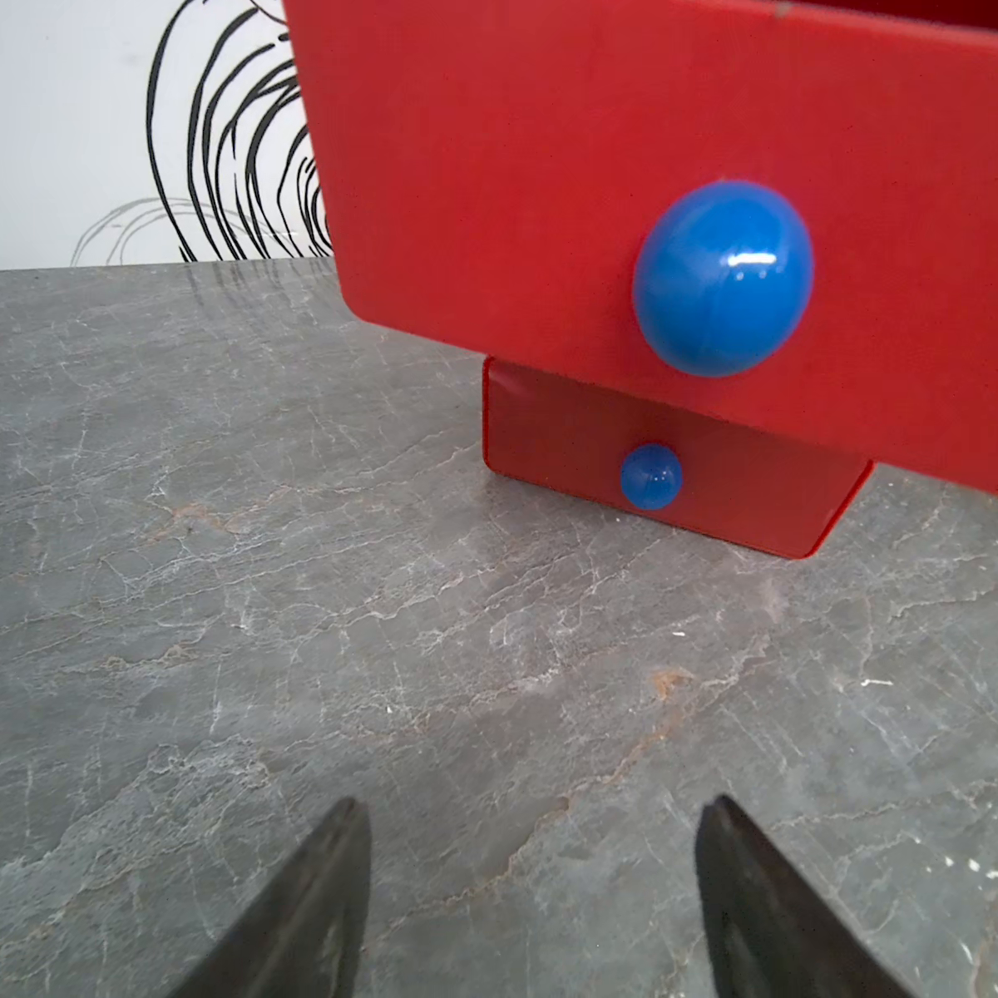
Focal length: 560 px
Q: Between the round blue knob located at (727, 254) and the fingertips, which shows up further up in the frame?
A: The round blue knob located at (727, 254)
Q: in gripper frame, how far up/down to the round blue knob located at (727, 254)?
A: 8.1 cm up
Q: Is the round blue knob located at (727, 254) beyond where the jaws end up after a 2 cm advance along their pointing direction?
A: Yes
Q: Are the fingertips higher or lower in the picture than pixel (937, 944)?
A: Higher
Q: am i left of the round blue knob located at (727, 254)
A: Yes
